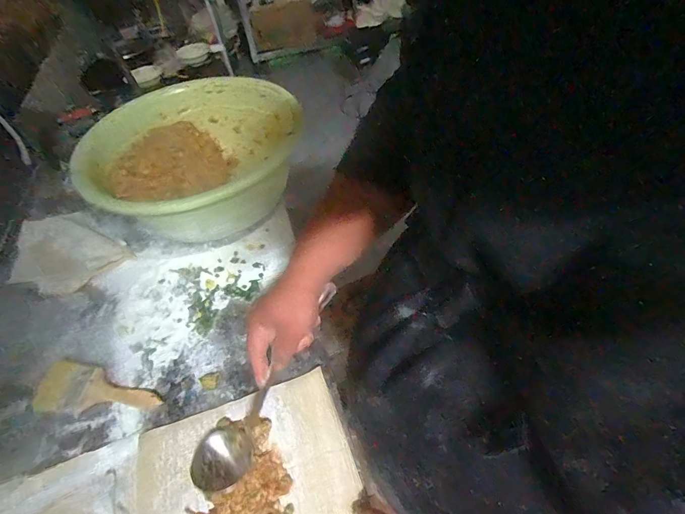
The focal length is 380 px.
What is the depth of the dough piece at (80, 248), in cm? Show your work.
Endpoints: (10, 275), (135, 255)
Actual span ≈ 26.1 cm
Apparent span = √((135 - 10)² + (275 - 255)²) = 127 px
Depth = focal length × actual span / apparent span = 380 × 26.1 / 127 = 78.1 cm
